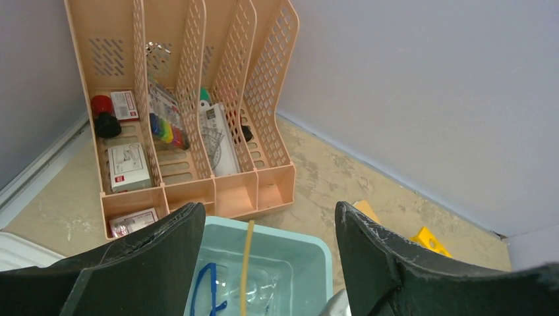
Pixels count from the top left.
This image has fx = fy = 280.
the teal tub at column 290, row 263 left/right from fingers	0.019 m to the right
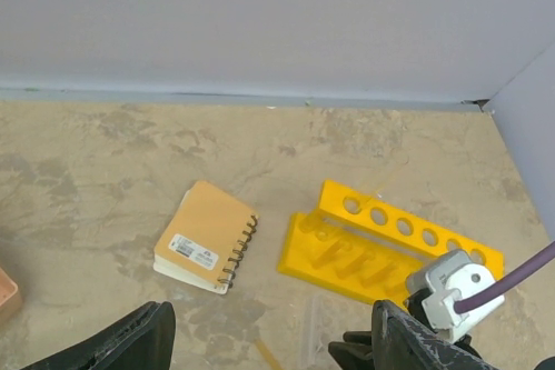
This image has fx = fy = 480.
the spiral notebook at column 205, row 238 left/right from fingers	0.088 m to the left
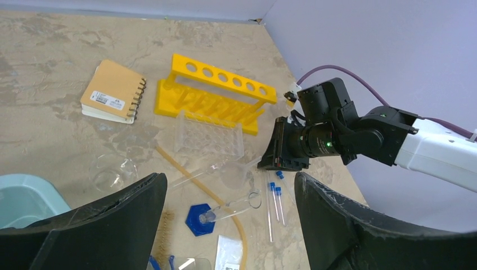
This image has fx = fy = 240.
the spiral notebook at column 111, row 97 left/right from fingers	0.216 m to the left
